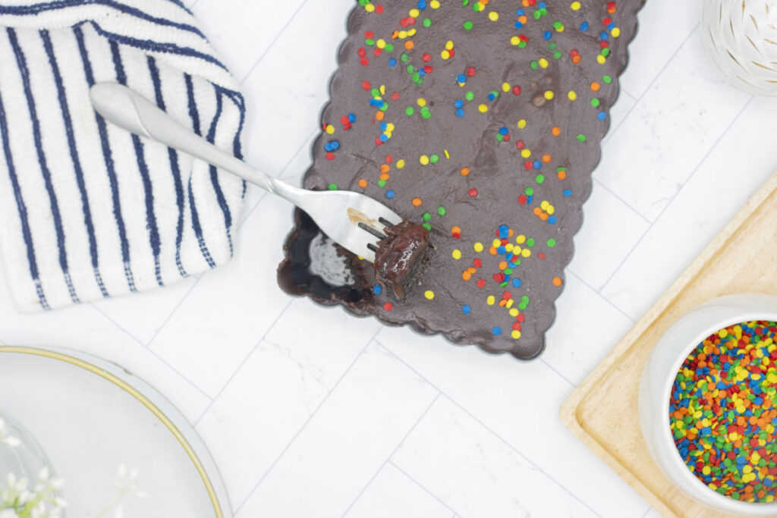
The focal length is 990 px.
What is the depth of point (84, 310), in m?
0.556
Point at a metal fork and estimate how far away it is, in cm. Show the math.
Location: (320, 206)
Endpoints: (89, 92), (383, 237)
Apparent size = √((383 − 89)² + (237 − 92)²) = 328 px
Physical size ≈ 17.0 cm
Depth = focal length × physical size ÷ apparent size = 990 × 17.0 ÷ 328 = 51.3 cm
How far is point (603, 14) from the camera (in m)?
0.516
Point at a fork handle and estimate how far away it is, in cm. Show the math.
Location: (176, 134)
Endpoints: (91, 89), (302, 201)
Apparent size = √((302 − 91)² + (201 − 89)²) = 239 px
Physical size ≈ 12.3 cm
Depth = focal length × physical size ÷ apparent size = 990 × 12.3 ÷ 239 = 50.9 cm
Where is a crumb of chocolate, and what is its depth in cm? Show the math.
Location: (401, 258)
Endpoints: (391, 295), (413, 223)
Apparent size = √((413 − 391)² + (295 − 223)²) = 75 px
Physical size ≈ 3.8 cm
Depth = focal length × physical size ÷ apparent size = 990 × 3.8 ÷ 75 = 50.2 cm
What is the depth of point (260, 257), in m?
0.555
